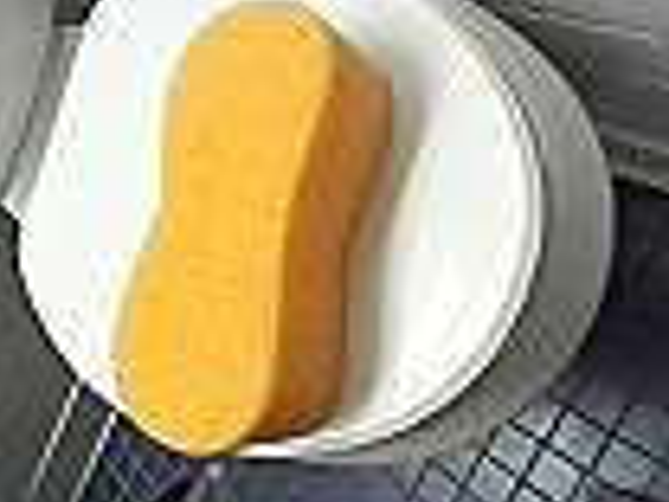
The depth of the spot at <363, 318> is 29.9 cm.
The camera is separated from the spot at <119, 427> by 111.1 cm.
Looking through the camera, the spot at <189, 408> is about 27.5 cm away.
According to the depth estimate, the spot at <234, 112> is 28.8 cm from the camera.
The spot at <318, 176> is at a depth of 27.3 cm.
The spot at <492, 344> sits 26.5 cm from the camera.
